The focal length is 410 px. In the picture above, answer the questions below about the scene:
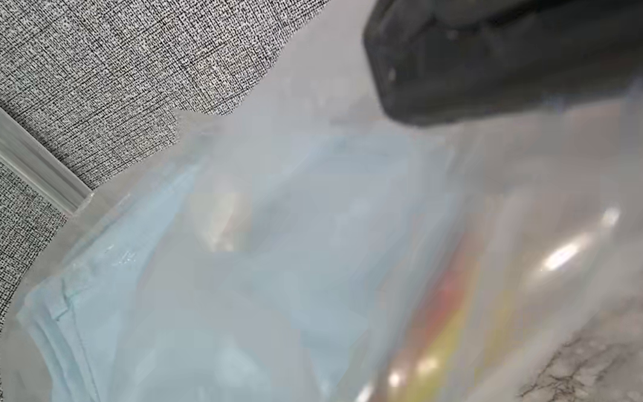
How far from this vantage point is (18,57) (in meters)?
0.573

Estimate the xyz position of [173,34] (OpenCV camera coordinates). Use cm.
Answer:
(-20.3, -21.3, 55.9)

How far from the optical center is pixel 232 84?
1.975 feet

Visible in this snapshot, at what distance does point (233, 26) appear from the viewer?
55.5cm

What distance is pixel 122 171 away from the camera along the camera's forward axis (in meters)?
0.680

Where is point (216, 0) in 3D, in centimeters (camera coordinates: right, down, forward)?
(-13.8, -24.5, 53.6)

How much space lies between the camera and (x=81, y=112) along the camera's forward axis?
2.043 feet

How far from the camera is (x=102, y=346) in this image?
0.734ft

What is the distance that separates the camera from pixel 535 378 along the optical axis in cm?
27.5

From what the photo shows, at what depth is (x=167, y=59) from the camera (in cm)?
57.8

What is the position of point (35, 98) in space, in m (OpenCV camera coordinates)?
(-0.430, -0.143, 0.609)

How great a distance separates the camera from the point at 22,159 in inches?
24.74
